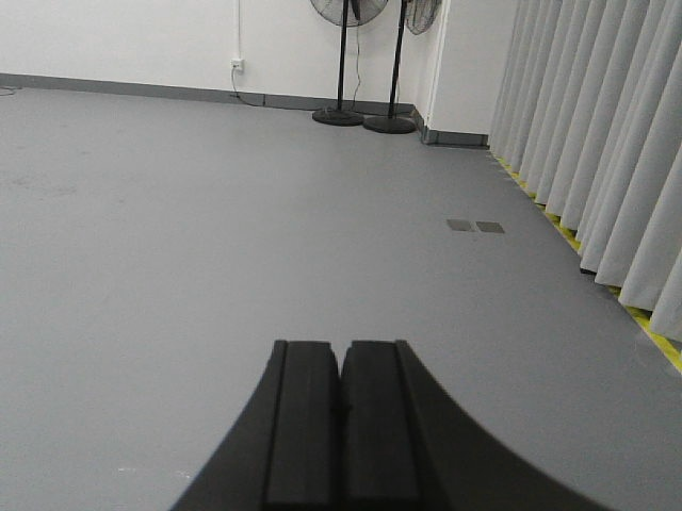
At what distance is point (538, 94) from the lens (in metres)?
2.725

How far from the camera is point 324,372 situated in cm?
12.2

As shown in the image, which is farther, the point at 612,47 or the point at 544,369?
the point at 612,47

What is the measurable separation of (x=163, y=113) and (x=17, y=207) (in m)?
1.672

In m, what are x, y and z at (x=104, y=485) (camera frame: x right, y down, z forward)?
(-0.479, 0.518, 1.103)

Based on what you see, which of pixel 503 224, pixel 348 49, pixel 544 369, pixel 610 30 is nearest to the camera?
pixel 544 369

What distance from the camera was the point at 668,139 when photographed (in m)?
1.620

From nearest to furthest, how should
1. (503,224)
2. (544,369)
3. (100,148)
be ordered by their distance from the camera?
(544,369) → (503,224) → (100,148)

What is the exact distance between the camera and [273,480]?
0.299ft

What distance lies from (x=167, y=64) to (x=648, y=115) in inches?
133.74

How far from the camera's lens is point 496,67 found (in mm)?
3267

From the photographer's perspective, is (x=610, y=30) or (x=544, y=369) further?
(x=610, y=30)

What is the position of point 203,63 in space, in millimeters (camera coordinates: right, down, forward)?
(-1013, -1330, 4034)

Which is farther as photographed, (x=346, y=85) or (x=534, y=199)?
(x=346, y=85)

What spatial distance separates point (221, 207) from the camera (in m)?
2.400

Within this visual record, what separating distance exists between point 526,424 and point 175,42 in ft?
12.034

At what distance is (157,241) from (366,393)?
6.803ft

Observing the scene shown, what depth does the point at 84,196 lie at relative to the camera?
7.852ft

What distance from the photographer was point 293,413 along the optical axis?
109 millimetres

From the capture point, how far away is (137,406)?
4.281 feet

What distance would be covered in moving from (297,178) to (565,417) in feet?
5.958

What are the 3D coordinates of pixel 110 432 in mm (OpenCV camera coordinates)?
(-521, 453, 1227)

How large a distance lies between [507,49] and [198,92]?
90.55 inches
